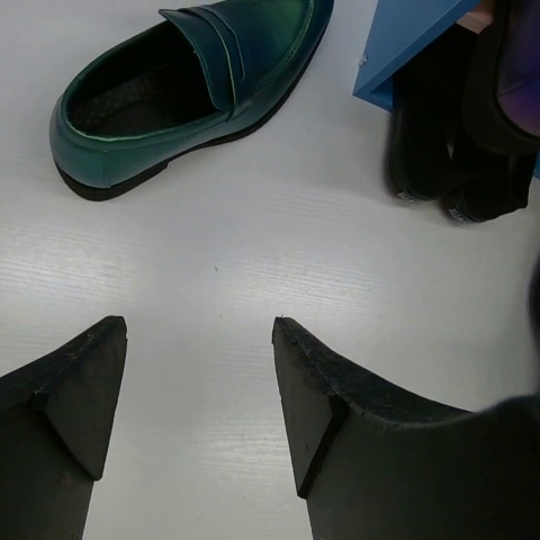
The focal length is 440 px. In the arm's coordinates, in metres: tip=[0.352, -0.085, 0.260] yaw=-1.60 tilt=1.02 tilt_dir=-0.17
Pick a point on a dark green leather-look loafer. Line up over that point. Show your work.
Dark green leather-look loafer: pixel (218, 96)
Where the gripper would land: (147, 327)
Offset right in the image ≈ 0.046 m
Offset up in the image ≈ 0.174 m
Image right, in the arm's axes = (cos(yaw), sin(yaw)) = (cos(-1.60), sin(-1.60)) = (-0.029, -1.000)
Image up, in the arm's axes = (-sin(yaw), cos(yaw)) = (1.000, -0.029)
Move = offset right × image right + offset up × image up = 0.046 × (-0.029, -1.000) + 0.174 × (1.000, -0.029) = (0.173, -0.051) m
New position = tip + move = (0.352, -0.085) + (0.173, -0.051) = (0.525, -0.136) m
Length of the move = √(0.173² + (-0.051)²) = 0.180 m
Lined up before the move (within 0.02 m)? 0.180 ≥ 0.02, so no
